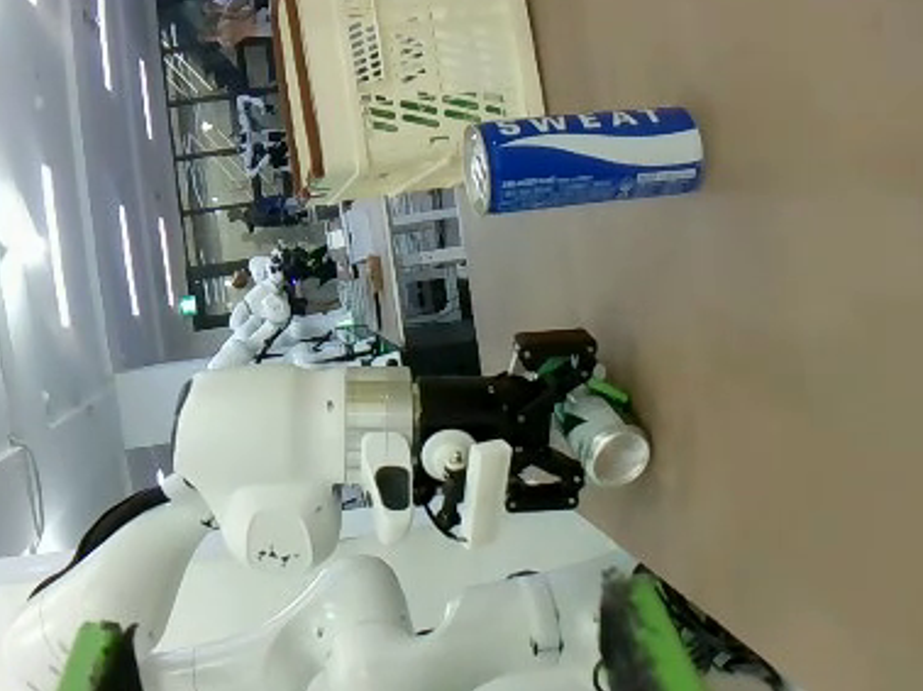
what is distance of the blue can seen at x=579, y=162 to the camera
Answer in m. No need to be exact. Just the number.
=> 0.46
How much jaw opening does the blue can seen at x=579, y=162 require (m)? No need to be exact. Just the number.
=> 0.05
